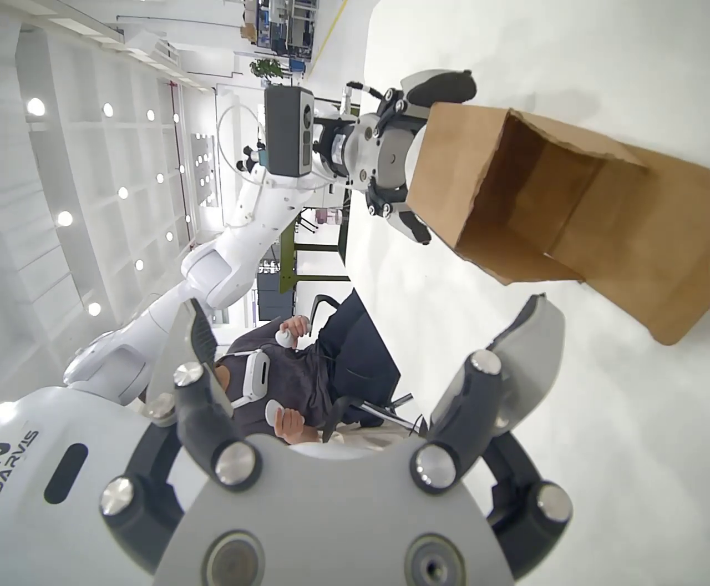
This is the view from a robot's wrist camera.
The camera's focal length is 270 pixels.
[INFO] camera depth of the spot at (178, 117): 5.8 m.
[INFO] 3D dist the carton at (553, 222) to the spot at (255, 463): 0.2 m.
